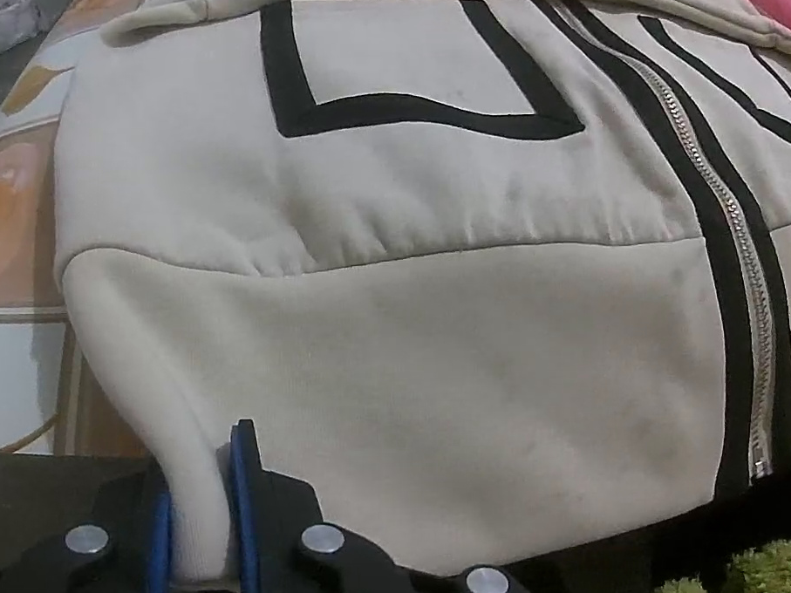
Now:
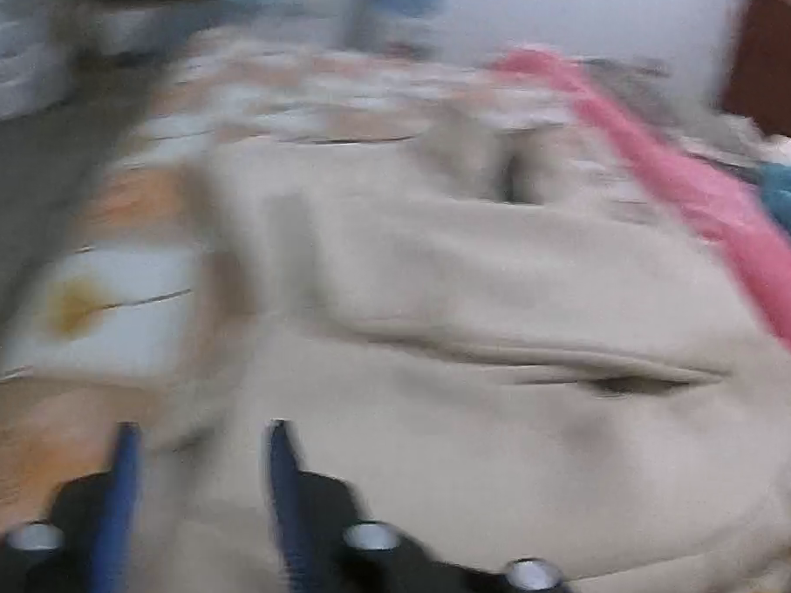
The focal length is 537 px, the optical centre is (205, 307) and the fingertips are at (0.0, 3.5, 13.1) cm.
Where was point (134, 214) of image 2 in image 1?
[94, 8]
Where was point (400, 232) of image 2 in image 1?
out of view
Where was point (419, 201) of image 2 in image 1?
out of view
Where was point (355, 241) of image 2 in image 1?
out of view
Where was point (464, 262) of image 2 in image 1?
out of view
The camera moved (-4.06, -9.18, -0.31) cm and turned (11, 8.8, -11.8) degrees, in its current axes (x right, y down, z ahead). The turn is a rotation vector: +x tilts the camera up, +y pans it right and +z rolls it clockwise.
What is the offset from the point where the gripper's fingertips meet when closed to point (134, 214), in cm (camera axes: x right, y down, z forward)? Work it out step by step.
Match in image 1: (94, 8)
Lens distortion: too large to triangulate
Depth ~ 32.8 cm
Right of the camera = (x - centre x) * depth / focal length = (134 - 205) * 32.8 / 537 = -4.3 cm
Down from the camera = (y - centre y) * depth / focal length = (214 - 307) * 32.8 / 537 = -5.7 cm
From the fingertips = (right, down, depth) - fingertips = (-4.3, -5.7, 32.8) - (0.0, 3.5, 13.1) = (-4.3, -9.2, 19.7) cm
Between the fingers? no
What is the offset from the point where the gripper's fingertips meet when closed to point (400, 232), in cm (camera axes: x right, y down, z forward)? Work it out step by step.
Match in image 1: out of view, so can't triangulate
Depth ~ 28.5 cm
Right of the camera ~ 10.9 cm
Down from the camera ~ -4.2 cm
From the fingertips = (right, down, depth) - fingertips = (10.9, -4.2, 28.5) - (0.0, 3.5, 13.1) = (10.9, -7.7, 15.4) cm
Between the fingers? no
